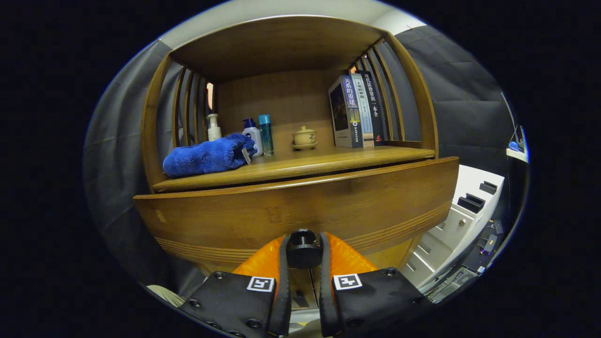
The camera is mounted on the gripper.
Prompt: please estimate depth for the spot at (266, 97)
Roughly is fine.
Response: about 52cm

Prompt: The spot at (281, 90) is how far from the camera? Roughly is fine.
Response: about 52cm

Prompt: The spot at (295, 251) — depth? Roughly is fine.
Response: about 11cm

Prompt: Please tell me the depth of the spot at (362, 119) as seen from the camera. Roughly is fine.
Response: about 37cm

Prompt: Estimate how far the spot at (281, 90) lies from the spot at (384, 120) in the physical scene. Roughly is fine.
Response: about 40cm

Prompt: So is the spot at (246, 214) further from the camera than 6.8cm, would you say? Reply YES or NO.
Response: YES

